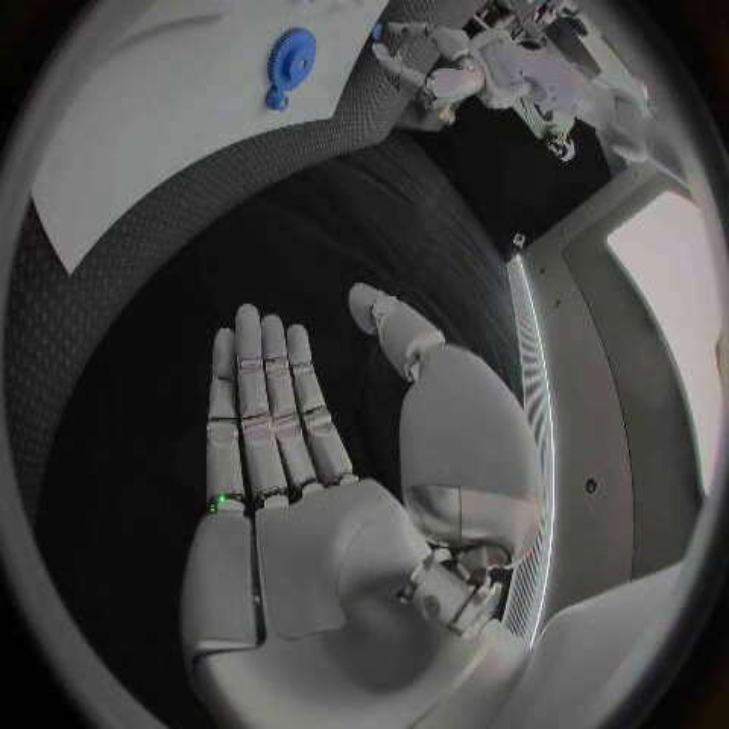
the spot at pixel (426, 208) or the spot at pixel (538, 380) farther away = The spot at pixel (538, 380).
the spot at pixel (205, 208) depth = 0.17 m.
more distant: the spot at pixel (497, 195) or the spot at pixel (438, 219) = The spot at pixel (497, 195).
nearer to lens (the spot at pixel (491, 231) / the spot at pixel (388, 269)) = The spot at pixel (388, 269).
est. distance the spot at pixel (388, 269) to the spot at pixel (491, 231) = 2.03 m.
